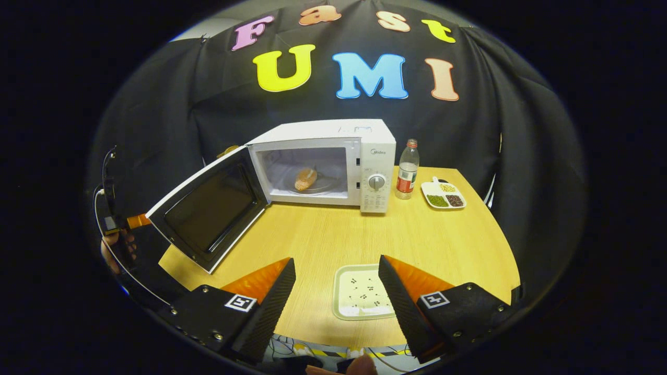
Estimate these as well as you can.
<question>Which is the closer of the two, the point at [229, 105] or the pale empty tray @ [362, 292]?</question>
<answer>The pale empty tray @ [362, 292], it seems.</answer>
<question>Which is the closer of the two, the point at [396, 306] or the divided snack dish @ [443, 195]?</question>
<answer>The point at [396, 306], it seems.</answer>
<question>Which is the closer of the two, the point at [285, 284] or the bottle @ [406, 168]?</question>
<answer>The point at [285, 284], it seems.</answer>
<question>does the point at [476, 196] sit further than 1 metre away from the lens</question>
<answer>No.</answer>
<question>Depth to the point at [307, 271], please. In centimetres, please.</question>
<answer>About 33.7 centimetres from the camera.</answer>
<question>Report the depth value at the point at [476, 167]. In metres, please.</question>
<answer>Somewhere near 0.685 metres.</answer>
